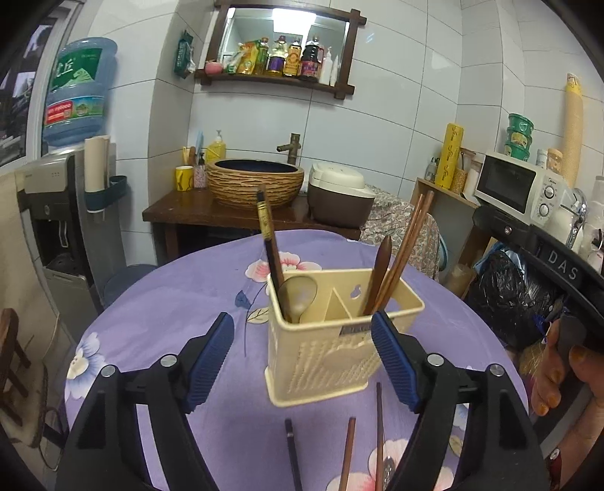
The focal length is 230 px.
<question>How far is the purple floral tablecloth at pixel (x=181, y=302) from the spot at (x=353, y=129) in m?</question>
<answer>Around 1.104 m</answer>
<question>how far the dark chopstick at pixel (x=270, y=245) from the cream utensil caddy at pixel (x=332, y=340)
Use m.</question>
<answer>Around 0.094 m</answer>
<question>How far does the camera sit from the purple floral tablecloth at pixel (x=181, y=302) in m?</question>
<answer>Around 0.349 m</answer>
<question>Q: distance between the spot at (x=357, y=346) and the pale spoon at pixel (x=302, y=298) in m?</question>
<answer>Around 0.072 m</answer>
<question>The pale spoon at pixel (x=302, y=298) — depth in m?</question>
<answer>Around 0.227 m</answer>
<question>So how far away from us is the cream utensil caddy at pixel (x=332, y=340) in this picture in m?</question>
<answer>Around 0.178 m</answer>
